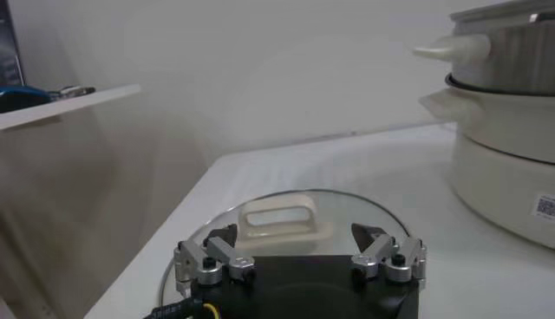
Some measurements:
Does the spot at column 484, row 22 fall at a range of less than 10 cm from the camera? Nope.
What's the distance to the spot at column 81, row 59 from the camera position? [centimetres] 68.0 cm.
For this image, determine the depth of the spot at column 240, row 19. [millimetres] 607 mm.
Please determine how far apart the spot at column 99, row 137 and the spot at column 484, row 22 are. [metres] 0.837 m.
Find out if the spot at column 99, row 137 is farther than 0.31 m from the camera Yep.
